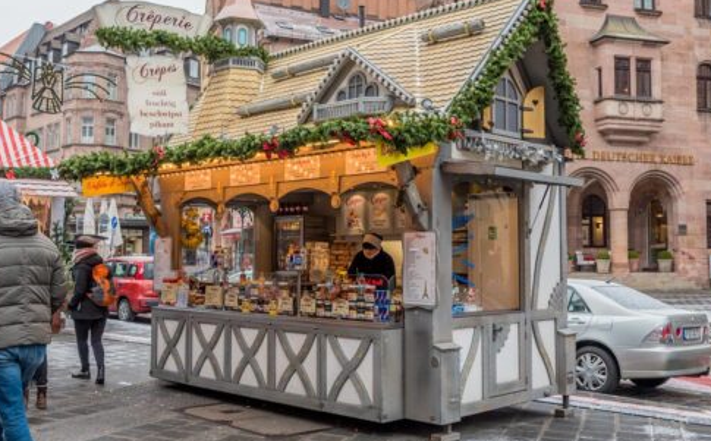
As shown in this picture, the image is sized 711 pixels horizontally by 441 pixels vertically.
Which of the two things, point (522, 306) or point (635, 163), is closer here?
point (522, 306)

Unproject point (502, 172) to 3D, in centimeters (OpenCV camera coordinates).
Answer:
(137, -46, 815)

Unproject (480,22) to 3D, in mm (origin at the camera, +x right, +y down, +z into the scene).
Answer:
(1305, -2082, 9004)

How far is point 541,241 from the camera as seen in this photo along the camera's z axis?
31.5ft

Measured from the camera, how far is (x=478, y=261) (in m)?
9.18

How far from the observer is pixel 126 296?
20.8 m

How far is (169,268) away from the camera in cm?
1153

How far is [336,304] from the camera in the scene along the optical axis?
8.77 meters

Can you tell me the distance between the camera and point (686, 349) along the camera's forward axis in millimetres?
11177

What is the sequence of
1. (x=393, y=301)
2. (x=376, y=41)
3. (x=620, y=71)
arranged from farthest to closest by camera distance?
(x=620, y=71) → (x=376, y=41) → (x=393, y=301)

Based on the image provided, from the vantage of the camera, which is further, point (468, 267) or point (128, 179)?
point (128, 179)

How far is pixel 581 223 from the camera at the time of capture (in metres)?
33.9

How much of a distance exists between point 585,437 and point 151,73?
634 cm

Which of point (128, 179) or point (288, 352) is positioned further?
point (128, 179)

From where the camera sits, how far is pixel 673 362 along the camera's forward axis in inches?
434

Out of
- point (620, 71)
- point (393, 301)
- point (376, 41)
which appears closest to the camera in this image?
point (393, 301)

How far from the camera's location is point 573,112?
9.76m

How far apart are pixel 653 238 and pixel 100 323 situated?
2838cm

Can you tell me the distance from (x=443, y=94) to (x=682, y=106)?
85.7 feet

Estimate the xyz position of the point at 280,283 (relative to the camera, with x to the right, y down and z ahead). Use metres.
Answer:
(-0.83, 0.70, 9.49)

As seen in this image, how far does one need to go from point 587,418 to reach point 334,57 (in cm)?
505

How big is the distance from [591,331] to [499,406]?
3111 mm

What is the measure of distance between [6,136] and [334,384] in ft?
38.8
